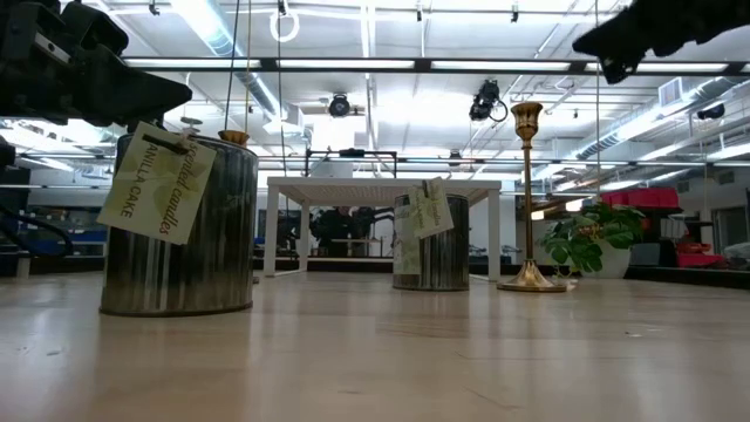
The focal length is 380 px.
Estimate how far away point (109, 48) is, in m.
0.403
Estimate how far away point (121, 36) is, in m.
0.411
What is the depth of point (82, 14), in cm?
37.0
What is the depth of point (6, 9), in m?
0.367
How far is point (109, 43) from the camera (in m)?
0.401
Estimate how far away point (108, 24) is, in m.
0.391
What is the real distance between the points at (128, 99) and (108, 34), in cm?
9.6
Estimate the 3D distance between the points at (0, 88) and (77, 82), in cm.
7.5
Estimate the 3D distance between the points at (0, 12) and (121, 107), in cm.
14.8
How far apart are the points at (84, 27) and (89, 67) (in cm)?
5.6
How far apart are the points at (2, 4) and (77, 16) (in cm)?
7.0
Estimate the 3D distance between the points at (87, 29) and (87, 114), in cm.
8.1
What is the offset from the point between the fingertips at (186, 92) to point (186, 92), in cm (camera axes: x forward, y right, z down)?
0.4, -0.2, -0.1
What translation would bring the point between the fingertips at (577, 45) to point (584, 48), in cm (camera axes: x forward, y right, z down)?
-0.5, 0.4, 0.6
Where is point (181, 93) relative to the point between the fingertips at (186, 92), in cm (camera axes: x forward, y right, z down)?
-0.8, -0.2, 0.4
